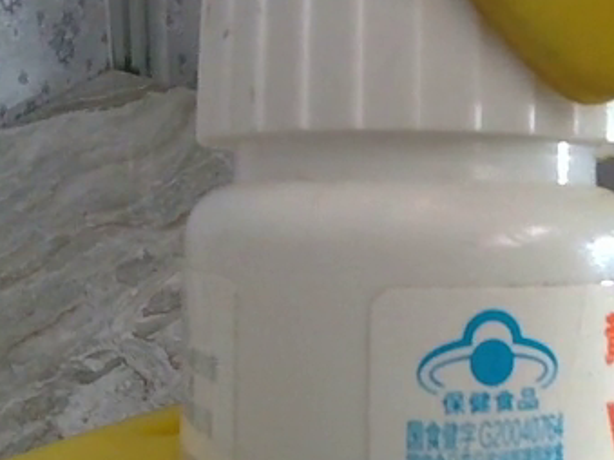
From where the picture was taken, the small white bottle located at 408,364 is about 50 mm away.
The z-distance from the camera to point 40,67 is 650 mm.
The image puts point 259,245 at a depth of 54 mm.
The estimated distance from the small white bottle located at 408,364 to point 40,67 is 665 mm.
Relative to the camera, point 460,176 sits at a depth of 52 mm.
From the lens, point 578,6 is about 47 mm away.
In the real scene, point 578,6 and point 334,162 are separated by 21 mm, point to point.
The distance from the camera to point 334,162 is 53 mm.
